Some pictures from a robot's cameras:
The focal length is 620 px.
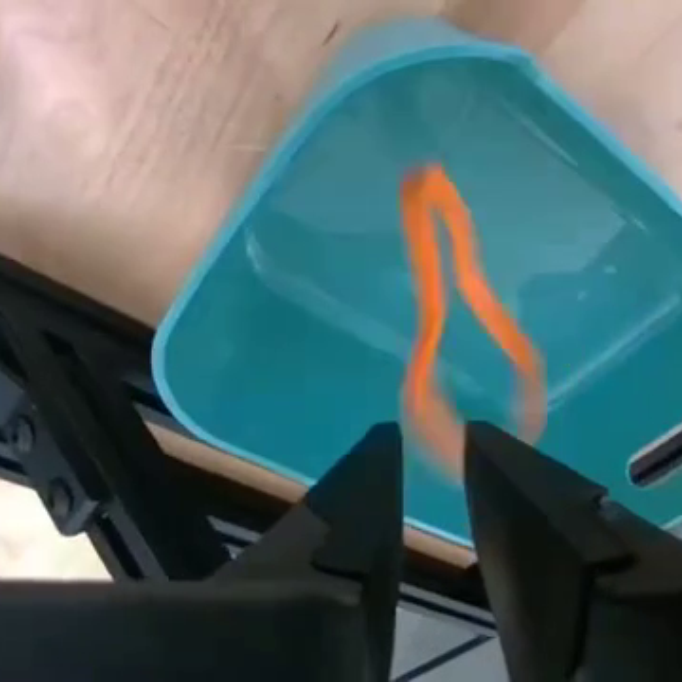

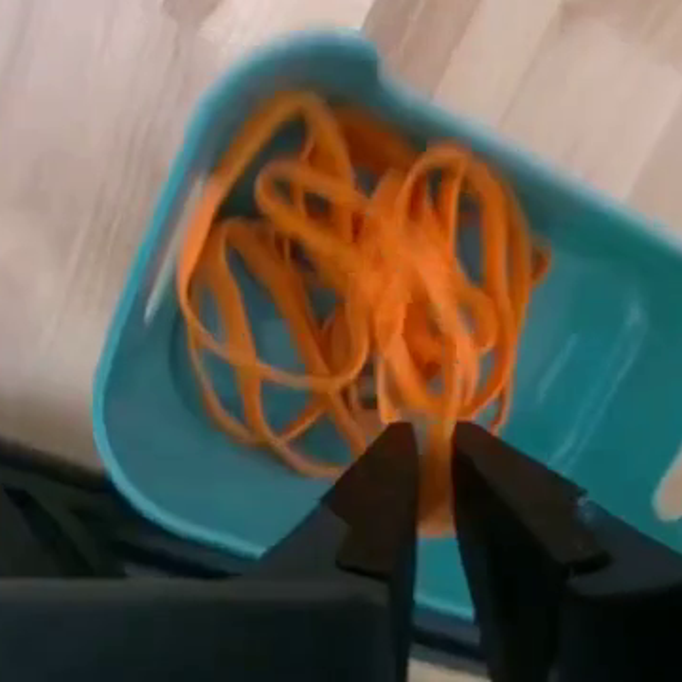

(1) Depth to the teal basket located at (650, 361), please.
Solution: 19.2 centimetres
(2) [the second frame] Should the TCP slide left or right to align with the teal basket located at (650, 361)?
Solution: Right
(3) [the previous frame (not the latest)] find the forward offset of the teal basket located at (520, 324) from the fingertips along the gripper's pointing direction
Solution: 9.6 centimetres
